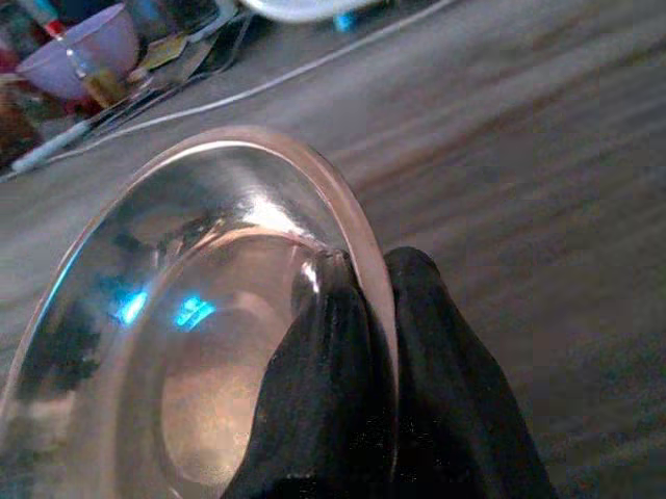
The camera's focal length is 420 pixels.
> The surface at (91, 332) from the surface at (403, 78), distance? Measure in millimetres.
190 mm
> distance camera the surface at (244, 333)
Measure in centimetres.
14.2 cm
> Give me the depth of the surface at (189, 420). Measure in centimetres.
14.0 cm
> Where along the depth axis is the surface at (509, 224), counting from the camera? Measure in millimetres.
136 mm
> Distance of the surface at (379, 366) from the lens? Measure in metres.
0.071 m
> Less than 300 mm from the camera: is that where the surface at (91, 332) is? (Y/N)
Y
